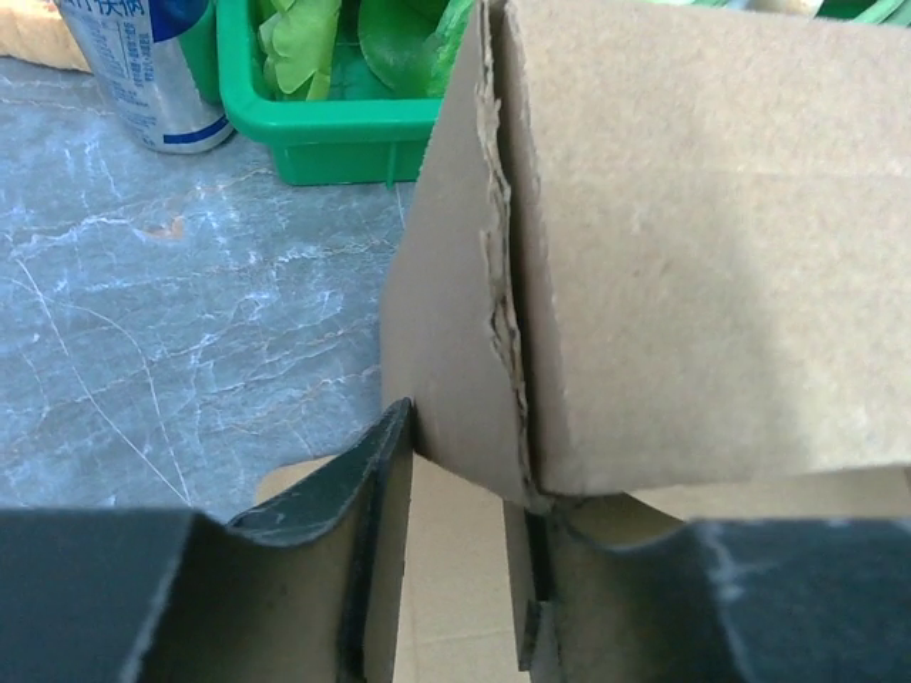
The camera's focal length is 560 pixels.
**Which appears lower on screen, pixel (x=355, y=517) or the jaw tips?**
pixel (x=355, y=517)

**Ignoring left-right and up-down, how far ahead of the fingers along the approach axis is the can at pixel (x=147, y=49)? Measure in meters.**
0.127 meters

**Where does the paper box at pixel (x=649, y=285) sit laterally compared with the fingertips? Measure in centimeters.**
right 3.0 centimeters

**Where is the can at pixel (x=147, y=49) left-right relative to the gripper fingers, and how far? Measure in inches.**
left 4.4 inches

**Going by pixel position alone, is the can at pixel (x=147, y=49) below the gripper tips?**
no

